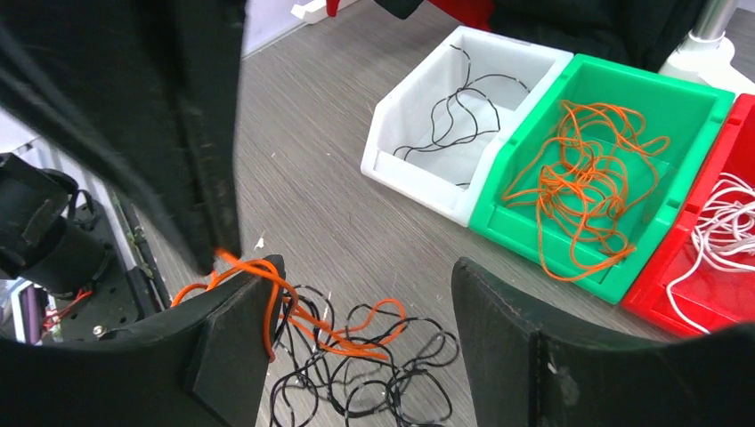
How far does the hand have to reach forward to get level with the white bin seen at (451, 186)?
14.9 centimetres
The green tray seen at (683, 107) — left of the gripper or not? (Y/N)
N
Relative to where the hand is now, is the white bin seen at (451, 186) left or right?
right
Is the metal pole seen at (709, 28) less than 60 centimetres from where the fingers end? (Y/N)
Y
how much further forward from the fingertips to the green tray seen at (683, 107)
18.1 centimetres
